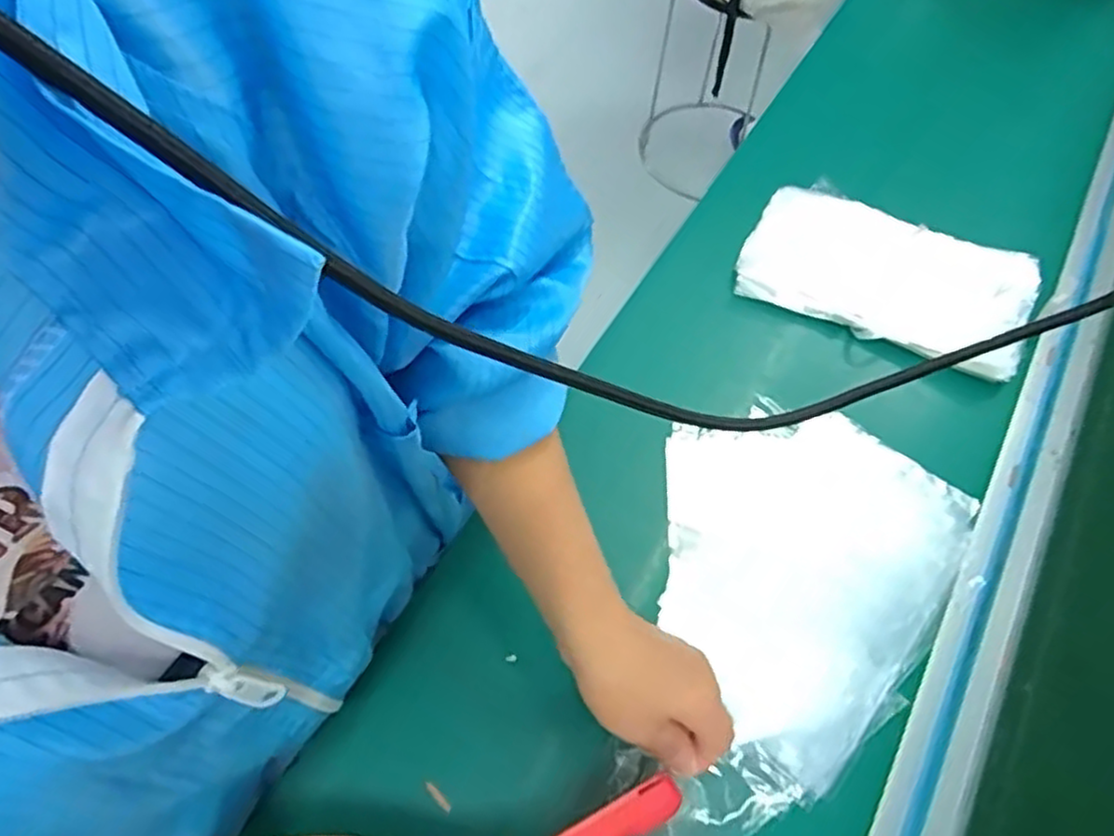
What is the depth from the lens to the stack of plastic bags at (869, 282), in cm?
59.2
